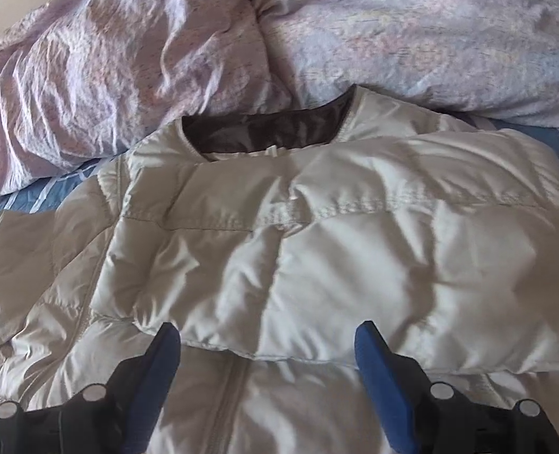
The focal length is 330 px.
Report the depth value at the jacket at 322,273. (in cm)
17.4 centimeters
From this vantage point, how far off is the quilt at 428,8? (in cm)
24.4 centimeters
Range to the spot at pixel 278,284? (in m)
0.183 meters
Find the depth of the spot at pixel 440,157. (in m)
0.197 meters
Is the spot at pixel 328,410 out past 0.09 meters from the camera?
yes
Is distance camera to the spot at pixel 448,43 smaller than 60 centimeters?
yes
